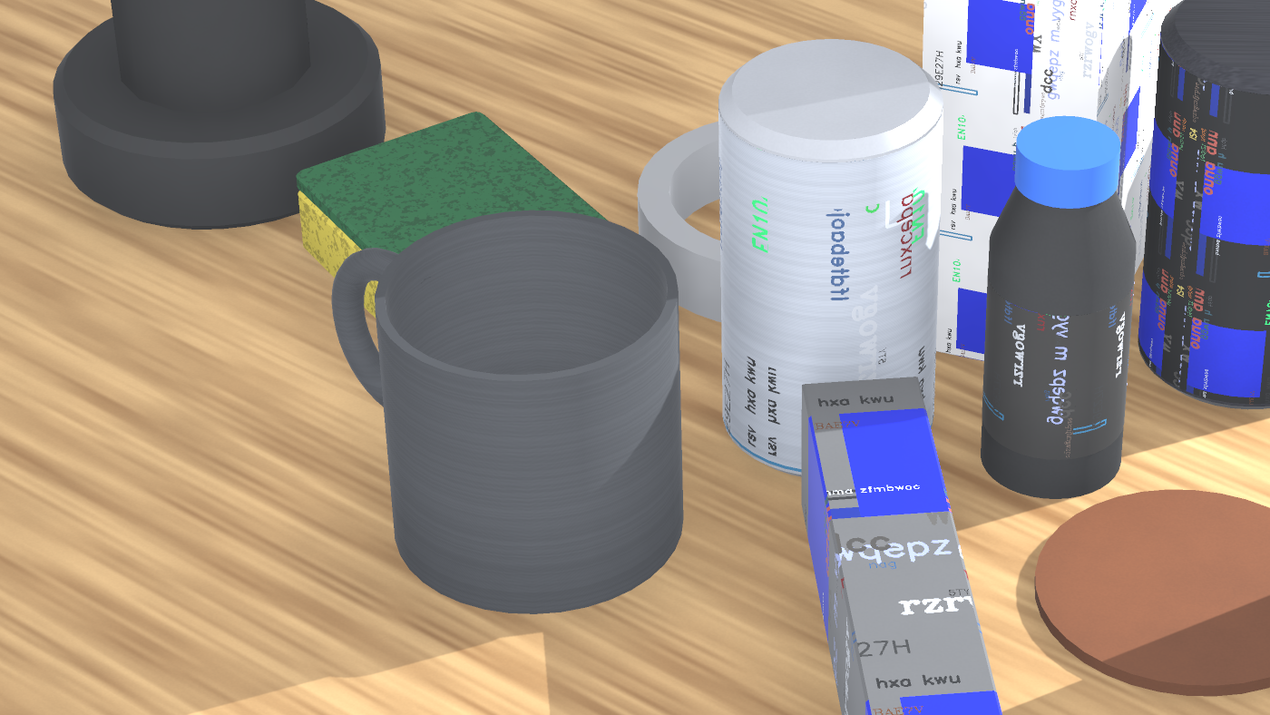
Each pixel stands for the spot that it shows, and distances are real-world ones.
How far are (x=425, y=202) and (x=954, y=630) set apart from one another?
0.946 ft

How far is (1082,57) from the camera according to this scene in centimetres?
100.3

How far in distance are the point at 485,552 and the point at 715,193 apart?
23.1 centimetres

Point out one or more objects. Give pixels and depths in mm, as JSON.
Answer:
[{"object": "mug", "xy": [532, 446], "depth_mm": 947}]

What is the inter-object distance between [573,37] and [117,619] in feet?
1.179

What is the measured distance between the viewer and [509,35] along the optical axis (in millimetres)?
1260

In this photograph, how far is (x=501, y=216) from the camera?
39.49 inches

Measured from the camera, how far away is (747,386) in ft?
3.351

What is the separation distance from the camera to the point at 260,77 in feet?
3.777

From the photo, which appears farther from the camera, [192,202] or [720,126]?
[192,202]

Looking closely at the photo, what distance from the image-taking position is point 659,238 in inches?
43.50

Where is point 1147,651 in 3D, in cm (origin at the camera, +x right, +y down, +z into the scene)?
(14.6, 8.4, 95.5)

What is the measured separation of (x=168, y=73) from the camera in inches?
45.09

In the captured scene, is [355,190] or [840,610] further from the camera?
[355,190]

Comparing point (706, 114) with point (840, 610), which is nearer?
point (840, 610)

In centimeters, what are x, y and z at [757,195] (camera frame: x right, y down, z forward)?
(3.6, -4.7, 97.7)

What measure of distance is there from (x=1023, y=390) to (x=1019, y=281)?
38mm

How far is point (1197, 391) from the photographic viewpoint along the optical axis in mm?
1053
